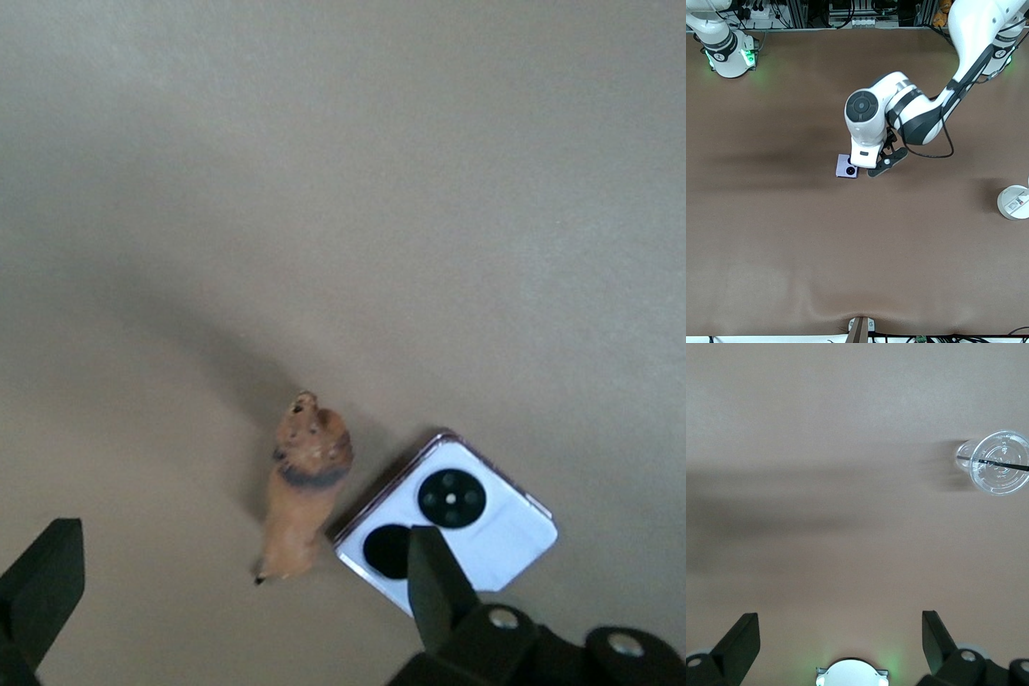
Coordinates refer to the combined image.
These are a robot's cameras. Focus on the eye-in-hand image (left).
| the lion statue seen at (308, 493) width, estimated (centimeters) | 3.1 |
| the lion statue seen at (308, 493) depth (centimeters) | 22.4 |
